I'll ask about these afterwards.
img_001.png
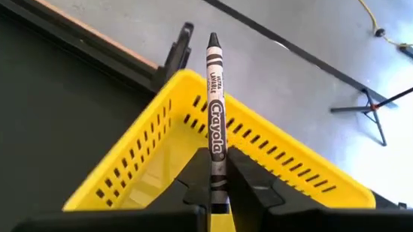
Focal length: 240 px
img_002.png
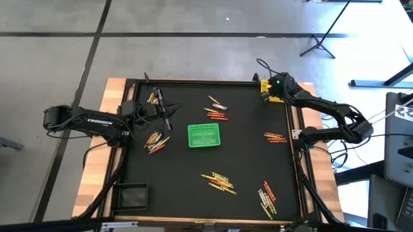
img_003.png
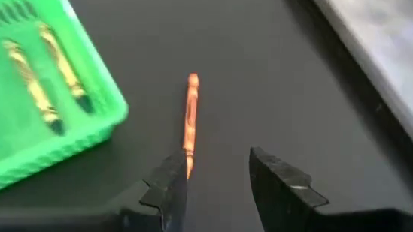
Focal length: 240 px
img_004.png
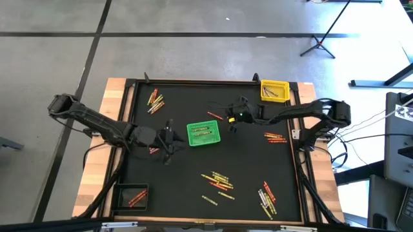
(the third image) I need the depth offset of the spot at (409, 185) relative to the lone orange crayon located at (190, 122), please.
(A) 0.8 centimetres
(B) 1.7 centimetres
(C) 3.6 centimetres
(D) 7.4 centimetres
C
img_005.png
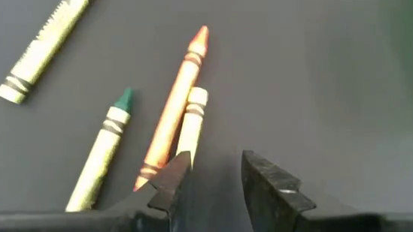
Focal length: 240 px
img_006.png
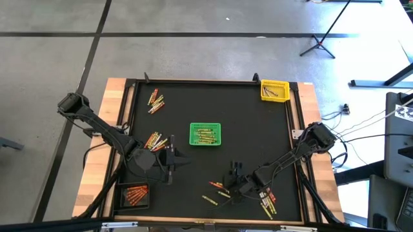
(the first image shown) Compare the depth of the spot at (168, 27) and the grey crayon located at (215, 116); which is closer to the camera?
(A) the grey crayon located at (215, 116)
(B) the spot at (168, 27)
A
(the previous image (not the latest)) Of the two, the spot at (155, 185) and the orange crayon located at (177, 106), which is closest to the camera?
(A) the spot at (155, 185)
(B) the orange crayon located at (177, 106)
A
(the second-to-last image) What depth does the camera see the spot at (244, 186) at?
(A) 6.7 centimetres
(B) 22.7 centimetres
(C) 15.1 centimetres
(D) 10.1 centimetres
D
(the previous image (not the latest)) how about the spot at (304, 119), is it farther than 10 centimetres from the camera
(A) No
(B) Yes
B
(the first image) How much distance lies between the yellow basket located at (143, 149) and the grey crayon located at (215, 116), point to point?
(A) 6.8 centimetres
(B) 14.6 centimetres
A
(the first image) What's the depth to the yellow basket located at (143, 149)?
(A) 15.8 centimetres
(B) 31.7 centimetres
A
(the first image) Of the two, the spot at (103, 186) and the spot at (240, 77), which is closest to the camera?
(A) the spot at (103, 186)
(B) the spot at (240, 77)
A
